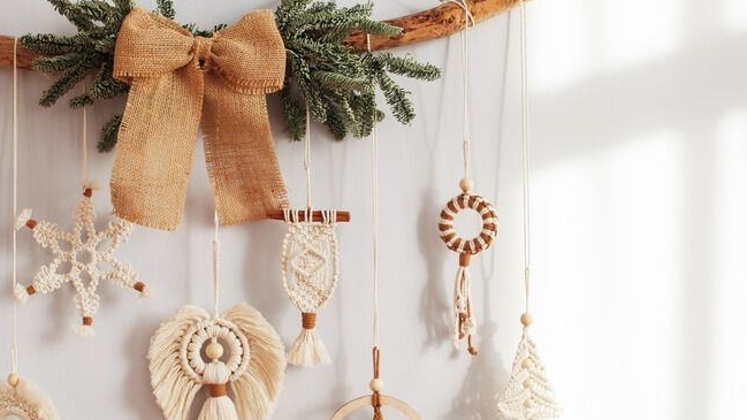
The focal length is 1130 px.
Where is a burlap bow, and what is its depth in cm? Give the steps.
Position in the image: (192, 105)
Edges: (173, 227), (204, 39)
Size in pixels = √((204 - 173)² + (227 - 39)²) = 191 px
Real size ≈ 15.6 cm
Distance from the camera = focal length · real size / size in pixels = 1130 · 15.6 / 191 = 92.3 cm
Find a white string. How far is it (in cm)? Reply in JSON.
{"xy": [524, 124], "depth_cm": 105.4}
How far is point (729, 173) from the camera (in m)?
1.088
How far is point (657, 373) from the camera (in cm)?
106.5
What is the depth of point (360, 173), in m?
1.029
